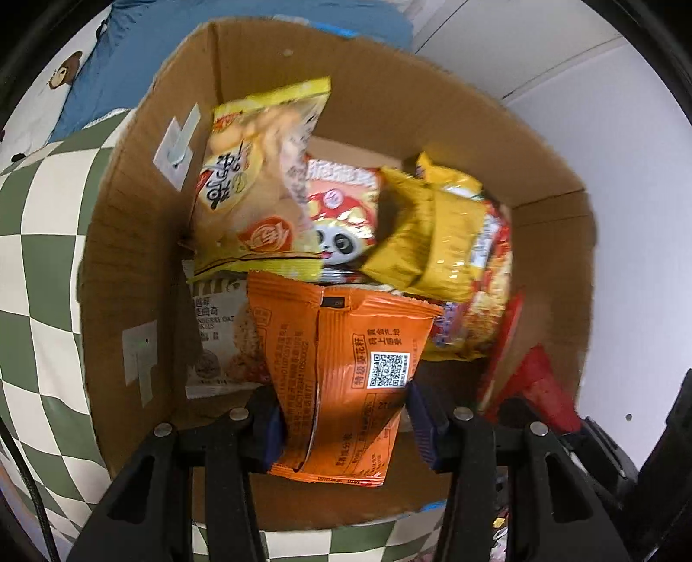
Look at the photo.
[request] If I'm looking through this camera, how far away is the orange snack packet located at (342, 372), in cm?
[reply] 9 centimeters from the camera.
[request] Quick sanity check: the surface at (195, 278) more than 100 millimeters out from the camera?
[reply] yep
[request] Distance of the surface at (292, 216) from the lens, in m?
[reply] It's about 0.12 meters away.
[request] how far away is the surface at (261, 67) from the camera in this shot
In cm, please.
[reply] The camera is 11 centimeters from the surface at (261, 67).
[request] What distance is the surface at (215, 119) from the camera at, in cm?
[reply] Close to 14 centimeters.
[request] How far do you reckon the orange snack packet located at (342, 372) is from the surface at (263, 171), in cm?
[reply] That's roughly 10 centimeters.
